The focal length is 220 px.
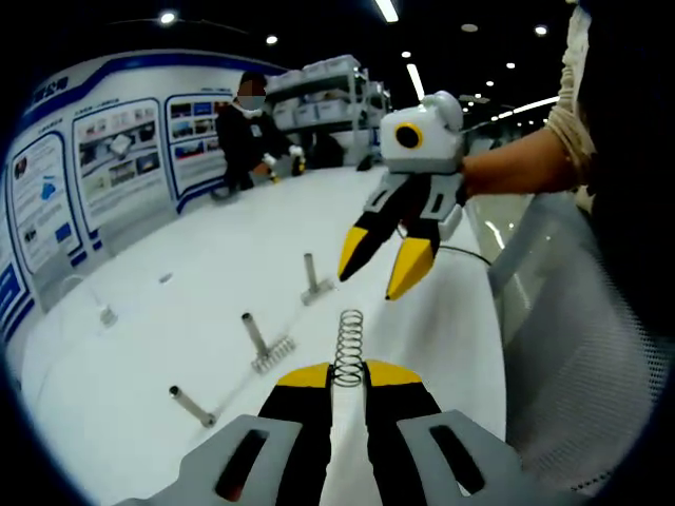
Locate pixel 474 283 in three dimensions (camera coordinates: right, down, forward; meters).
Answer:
(0.199, 0.037, 0.293)

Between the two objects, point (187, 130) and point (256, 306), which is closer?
point (256, 306)

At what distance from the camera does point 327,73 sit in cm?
186.0

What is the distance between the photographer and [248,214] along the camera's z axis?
2.399ft

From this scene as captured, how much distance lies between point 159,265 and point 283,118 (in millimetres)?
2677

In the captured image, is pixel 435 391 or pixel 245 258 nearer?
pixel 435 391

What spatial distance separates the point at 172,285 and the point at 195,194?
6.942 feet

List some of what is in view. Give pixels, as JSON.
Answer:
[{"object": "spring", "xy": [349, 339]}]

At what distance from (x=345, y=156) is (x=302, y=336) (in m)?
2.350

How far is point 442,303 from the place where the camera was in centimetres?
26.8

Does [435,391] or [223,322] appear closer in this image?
[435,391]

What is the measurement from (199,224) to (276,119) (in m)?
2.415

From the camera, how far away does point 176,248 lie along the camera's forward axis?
0.529 metres

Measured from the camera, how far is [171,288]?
34.5 cm

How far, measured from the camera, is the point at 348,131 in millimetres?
2377

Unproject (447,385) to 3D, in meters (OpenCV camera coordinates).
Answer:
(0.098, 0.117, 0.167)

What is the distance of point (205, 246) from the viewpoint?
20.23 inches

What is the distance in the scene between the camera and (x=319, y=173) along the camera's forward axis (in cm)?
154.4
